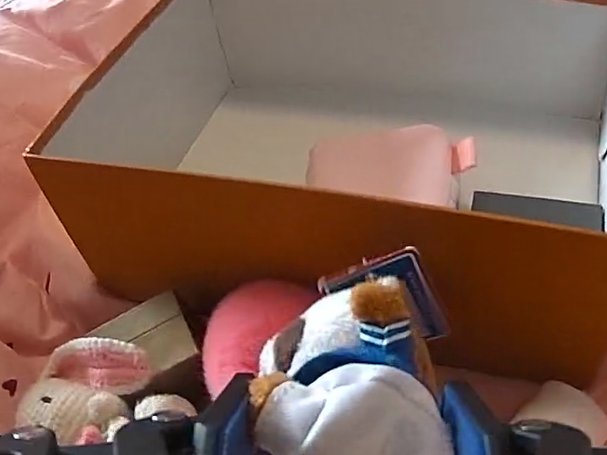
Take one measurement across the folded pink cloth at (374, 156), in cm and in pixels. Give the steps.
Physical span ≈ 9.4 cm
Endpoints: (313, 148), (466, 170)
Span in the image = √((466 - 313)² + (170 - 148)²) = 155 px
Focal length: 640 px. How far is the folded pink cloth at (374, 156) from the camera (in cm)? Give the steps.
Depth = focal length × physical span / span in the image = 640 × 9.4 / 155 = 38.8 cm
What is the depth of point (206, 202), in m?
0.277
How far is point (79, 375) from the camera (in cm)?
31.1
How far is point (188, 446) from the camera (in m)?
0.101
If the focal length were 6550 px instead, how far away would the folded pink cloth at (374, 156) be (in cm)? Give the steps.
Depth = focal length × physical span / span in the image = 6550 × 9.4 / 155 = 397.2 cm
